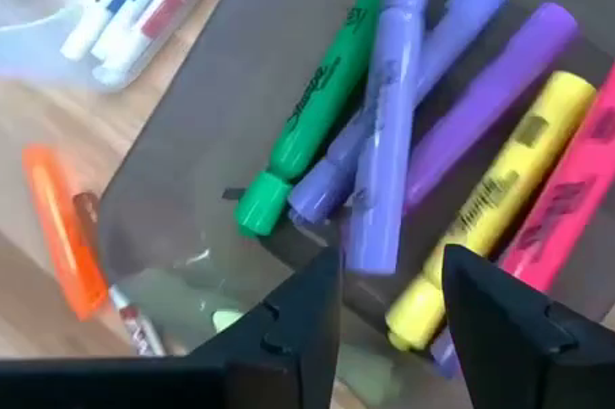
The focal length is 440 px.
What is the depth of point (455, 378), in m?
0.183
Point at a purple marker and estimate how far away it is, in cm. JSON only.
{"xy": [543, 37], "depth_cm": 16.0}
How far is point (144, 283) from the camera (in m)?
0.208
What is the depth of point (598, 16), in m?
0.173
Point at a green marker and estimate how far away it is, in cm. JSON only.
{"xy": [342, 69], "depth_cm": 17.2}
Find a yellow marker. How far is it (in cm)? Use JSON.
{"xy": [534, 145], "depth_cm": 15.7}
